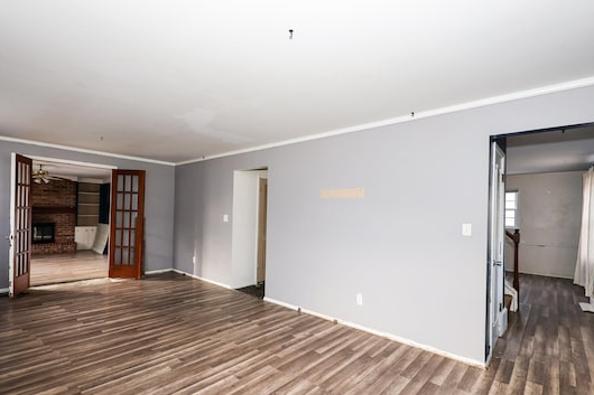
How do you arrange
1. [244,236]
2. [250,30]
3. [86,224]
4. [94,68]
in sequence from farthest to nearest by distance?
[86,224], [244,236], [94,68], [250,30]

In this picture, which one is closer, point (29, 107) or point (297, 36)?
point (297, 36)

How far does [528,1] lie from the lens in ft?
5.11

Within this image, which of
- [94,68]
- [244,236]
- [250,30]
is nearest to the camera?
[250,30]

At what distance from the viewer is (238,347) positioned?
3077 mm

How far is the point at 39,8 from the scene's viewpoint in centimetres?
172

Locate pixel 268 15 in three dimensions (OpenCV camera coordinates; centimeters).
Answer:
(-15, -99, 172)

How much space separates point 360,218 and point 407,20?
2331 mm

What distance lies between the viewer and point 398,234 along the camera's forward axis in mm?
3361

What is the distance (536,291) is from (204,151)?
6642mm

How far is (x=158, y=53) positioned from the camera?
217 cm

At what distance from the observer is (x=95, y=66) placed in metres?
2.39

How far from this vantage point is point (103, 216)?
1010cm

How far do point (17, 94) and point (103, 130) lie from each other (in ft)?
4.16

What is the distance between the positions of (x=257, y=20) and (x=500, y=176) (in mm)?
3097

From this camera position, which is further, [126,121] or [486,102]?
[126,121]

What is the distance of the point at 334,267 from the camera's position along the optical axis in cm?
394

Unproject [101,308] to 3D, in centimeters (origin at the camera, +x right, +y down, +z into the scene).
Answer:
(-271, 155, 423)

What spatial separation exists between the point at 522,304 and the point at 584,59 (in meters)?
4.10

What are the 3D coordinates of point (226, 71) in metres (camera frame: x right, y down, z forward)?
(-0.54, -0.97, 2.41)

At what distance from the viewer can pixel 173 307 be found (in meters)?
4.34

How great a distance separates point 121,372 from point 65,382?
0.39 meters

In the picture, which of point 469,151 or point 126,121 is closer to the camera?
point 469,151
